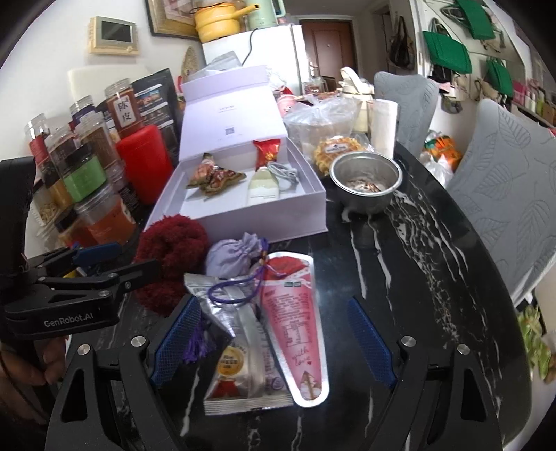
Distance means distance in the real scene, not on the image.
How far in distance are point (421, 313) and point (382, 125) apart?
13.10 inches

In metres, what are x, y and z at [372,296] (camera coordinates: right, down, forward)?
(0.097, 0.058, 0.188)

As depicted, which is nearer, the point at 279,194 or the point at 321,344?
the point at 321,344

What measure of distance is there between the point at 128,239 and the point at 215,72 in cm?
55.5

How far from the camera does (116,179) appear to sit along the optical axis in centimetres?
29.4

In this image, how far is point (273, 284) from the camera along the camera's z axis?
8.18 inches

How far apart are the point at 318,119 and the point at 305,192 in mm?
151

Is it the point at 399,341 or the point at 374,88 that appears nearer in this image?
the point at 399,341

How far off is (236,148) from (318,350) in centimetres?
36.8

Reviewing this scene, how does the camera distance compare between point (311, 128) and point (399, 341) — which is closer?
point (399, 341)

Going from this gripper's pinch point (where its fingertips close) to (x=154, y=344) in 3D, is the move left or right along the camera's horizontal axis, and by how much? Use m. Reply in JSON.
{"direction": "left", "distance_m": 0.048}

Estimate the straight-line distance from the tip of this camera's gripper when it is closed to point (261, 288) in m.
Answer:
0.080

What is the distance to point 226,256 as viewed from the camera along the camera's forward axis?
0.680 feet

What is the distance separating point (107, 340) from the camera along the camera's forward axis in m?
0.181

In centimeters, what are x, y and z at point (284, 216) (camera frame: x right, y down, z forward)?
(1.2, -2.3, 23.9)

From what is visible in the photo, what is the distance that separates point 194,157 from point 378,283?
38.3 centimetres

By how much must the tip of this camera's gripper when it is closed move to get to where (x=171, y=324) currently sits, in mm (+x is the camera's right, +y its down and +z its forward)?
(-46, 2, -48)

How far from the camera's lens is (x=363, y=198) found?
0.769ft

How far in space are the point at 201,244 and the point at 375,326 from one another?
0.549 feet

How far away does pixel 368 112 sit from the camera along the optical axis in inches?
15.94

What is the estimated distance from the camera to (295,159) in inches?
13.70

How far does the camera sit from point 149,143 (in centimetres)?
32.4

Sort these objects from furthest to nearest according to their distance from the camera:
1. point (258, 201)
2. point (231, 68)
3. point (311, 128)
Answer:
point (231, 68)
point (311, 128)
point (258, 201)

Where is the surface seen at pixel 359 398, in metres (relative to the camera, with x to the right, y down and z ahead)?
(0.067, 0.127, 0.123)

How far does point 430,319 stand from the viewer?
0.505 feet

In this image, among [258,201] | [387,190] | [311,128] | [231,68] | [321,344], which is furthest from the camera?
[231,68]

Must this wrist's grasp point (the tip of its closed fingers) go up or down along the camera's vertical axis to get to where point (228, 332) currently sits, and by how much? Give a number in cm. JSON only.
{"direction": "down", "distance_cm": 2.8}
